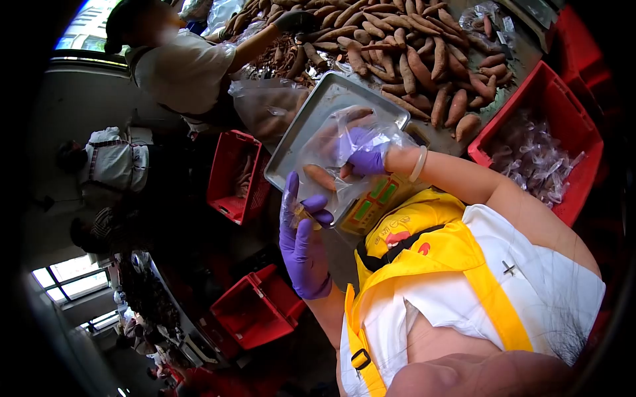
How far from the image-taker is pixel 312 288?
0.281m

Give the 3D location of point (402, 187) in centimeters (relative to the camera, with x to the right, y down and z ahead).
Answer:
(19.1, -2.9, 50.9)

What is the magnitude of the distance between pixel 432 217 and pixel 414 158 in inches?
4.74

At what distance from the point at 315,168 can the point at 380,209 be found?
20.1 centimetres

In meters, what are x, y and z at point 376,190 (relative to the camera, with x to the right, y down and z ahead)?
(0.117, -0.020, 0.498)

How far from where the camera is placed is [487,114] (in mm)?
439

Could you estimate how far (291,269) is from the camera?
27.2 centimetres

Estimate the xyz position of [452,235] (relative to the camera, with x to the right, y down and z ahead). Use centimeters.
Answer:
(15.8, 4.7, 22.4)

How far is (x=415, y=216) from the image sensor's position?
14.60 inches

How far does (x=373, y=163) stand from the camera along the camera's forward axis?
1.183 feet

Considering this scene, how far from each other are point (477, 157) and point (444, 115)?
15.0 centimetres

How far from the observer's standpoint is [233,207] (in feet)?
4.971

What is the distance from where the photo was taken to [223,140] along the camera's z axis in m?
1.419

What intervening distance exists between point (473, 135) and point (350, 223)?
453 millimetres

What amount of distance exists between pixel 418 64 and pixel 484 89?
0.686ft

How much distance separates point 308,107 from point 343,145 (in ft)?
0.628

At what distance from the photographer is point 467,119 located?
42.1cm

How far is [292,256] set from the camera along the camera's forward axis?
0.869 ft
